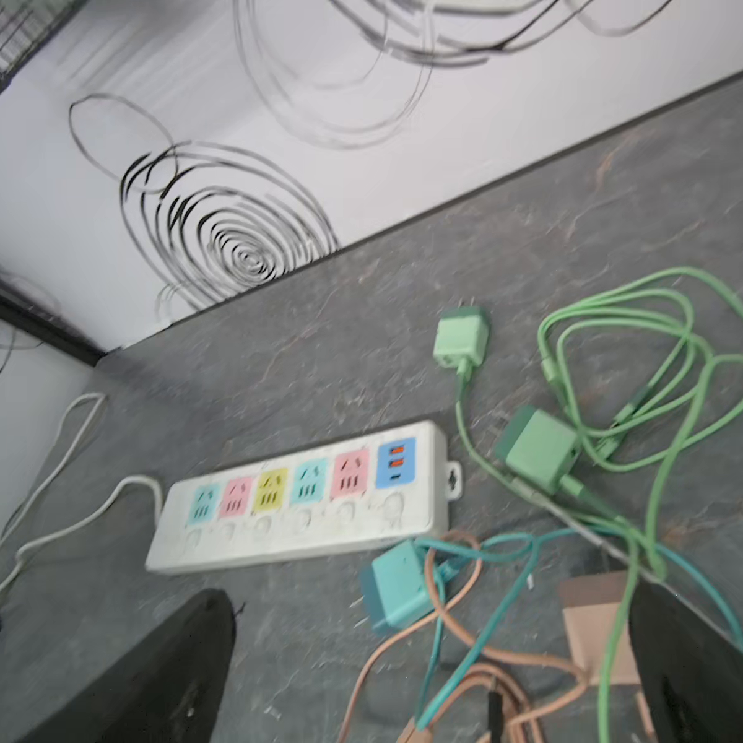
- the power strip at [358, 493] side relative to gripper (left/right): left
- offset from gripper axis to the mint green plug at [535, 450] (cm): 6.7 to the right, 7.8 down
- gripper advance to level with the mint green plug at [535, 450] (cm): 16.1
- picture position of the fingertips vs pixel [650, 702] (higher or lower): higher
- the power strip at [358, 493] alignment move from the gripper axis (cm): 5.8 to the left, 13.3 down
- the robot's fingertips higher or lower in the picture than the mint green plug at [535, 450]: lower
